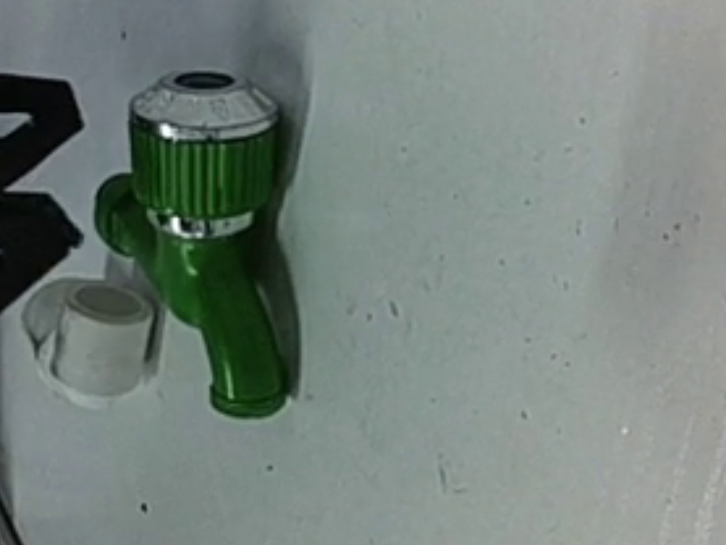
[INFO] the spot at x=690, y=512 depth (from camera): 139 mm.
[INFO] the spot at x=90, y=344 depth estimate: 301 mm.
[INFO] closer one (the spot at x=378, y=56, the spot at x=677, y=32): The spot at x=677, y=32.
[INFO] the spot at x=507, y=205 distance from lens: 171 mm.
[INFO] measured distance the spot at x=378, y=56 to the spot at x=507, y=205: 53 mm.
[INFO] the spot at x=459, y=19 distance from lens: 177 mm.
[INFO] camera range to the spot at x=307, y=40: 225 mm.
